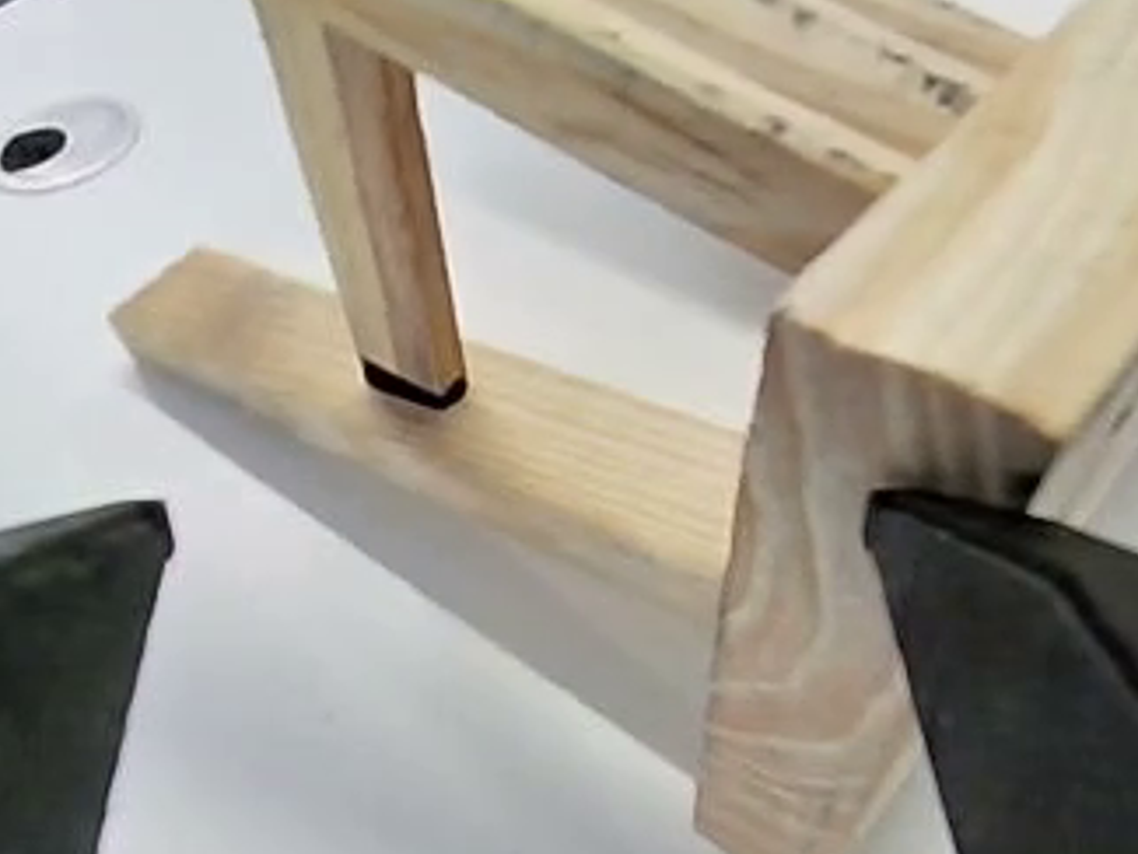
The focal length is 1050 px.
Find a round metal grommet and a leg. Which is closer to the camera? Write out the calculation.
Round metal grommet: pixel (64, 145), depth ≈ 39.9 cm
Leg: pixel (351, 99), depth ≈ 19.0 cm
Compare the depths: 19.0 < 39.9
Answer: leg
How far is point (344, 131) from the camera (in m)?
0.20
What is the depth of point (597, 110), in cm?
13.0
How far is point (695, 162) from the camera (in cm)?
12.6
